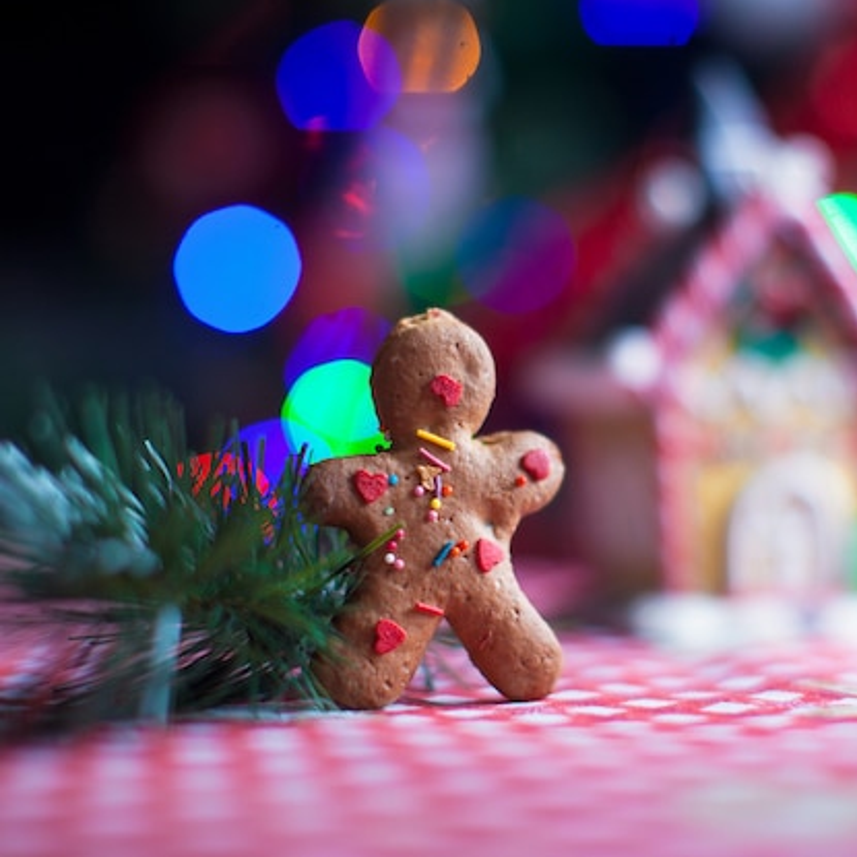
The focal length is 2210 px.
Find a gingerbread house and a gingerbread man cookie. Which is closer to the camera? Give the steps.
Gingerbread house: at (748, 414), depth ≈ 72.3 cm
Gingerbread man cookie: at (436, 525), depth ≈ 55.0 cm
Compare the depths: 55.0 < 72.3
Answer: gingerbread man cookie
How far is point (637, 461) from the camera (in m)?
0.716
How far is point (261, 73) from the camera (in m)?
1.022
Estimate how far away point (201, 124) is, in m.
1.027
